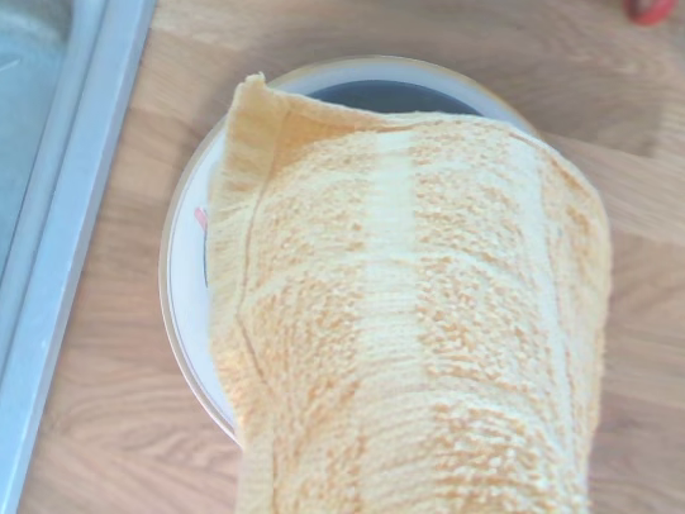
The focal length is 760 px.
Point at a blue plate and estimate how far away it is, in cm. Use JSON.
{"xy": [386, 96], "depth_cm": 45.8}
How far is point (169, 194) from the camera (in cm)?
46.6
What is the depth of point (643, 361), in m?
0.49
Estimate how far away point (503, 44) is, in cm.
49.1
